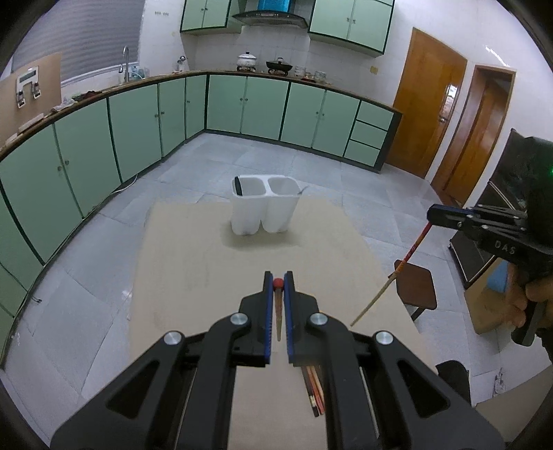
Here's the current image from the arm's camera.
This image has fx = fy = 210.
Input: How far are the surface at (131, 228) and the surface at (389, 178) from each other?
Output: 2.55 meters
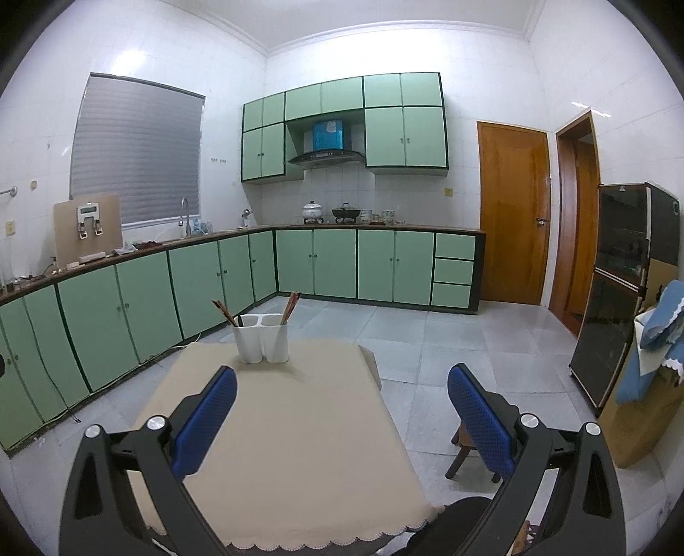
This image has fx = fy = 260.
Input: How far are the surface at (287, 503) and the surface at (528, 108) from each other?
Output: 3.62 meters
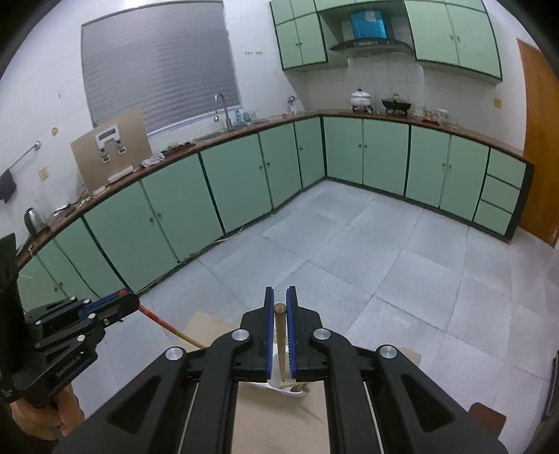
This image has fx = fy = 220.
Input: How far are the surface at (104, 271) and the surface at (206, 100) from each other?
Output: 1.66 meters
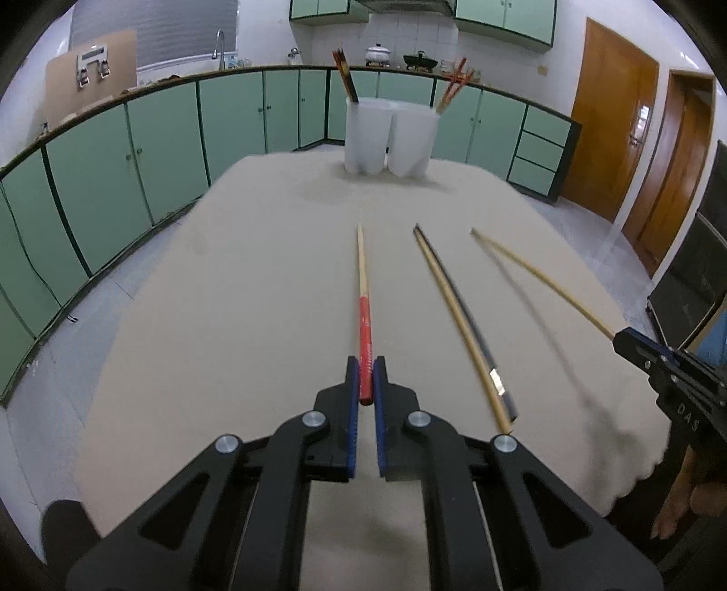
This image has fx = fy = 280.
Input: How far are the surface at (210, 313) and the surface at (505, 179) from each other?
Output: 2.36 meters
